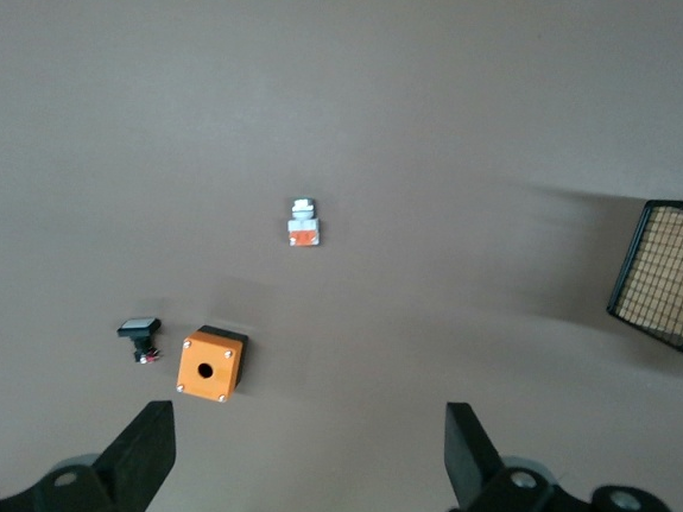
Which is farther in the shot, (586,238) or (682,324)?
(586,238)

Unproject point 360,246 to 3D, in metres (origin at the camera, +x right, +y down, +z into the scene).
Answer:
(0.026, -0.013, 0.635)

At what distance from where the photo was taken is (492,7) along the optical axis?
576 mm

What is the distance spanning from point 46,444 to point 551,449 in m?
0.77

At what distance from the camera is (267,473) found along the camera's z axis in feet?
2.29

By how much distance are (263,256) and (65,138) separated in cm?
32.9

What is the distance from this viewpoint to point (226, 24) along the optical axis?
1.993 ft

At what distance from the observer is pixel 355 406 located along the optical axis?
0.67m

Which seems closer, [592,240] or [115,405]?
[592,240]

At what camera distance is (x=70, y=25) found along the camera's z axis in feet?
2.05

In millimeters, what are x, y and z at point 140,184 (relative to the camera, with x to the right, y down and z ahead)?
(-286, -101, 650)

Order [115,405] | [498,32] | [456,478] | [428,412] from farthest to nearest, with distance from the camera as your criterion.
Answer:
[115,405], [428,412], [498,32], [456,478]

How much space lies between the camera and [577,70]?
57.8 centimetres

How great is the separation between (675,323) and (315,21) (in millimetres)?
565

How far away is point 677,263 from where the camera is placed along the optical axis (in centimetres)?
52.4

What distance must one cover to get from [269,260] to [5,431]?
52.2 centimetres

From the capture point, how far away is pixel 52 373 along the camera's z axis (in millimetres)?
706

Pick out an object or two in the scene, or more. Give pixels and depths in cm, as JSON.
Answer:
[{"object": "orange box", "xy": [208, 364], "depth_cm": 61.4}]
